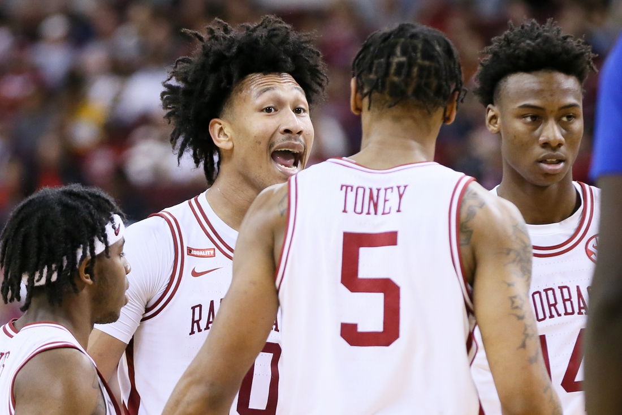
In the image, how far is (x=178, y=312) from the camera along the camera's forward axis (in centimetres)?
746

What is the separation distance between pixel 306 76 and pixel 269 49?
0.42m

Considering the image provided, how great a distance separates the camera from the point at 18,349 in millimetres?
5930

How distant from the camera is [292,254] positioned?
509 cm

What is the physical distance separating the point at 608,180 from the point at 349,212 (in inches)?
84.2

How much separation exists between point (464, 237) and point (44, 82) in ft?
65.1

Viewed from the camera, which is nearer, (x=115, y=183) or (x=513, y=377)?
(x=513, y=377)

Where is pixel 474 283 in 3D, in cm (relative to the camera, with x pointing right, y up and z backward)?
(49, -23, -496)

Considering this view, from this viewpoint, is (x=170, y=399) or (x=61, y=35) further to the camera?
(x=61, y=35)

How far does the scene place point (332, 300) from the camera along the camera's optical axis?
197 inches

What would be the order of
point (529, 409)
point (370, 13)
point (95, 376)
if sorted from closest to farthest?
point (529, 409)
point (95, 376)
point (370, 13)

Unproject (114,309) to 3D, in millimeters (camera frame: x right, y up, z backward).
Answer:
(-802, -418, -6781)

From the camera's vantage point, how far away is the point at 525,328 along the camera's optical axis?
15.8 feet

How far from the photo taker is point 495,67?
857 centimetres

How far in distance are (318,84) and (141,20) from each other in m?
15.3

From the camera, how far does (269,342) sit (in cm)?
747

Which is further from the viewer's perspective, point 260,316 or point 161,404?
point 161,404

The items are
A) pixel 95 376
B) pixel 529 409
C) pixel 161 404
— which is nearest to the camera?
pixel 529 409

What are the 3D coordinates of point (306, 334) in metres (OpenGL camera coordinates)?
(-0.01, -0.39, -5.07)

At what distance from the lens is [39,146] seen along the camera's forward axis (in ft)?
68.6

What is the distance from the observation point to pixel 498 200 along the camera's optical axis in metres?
5.09

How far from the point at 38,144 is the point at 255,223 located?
16.3 m

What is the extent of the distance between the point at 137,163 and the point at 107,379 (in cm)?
1216
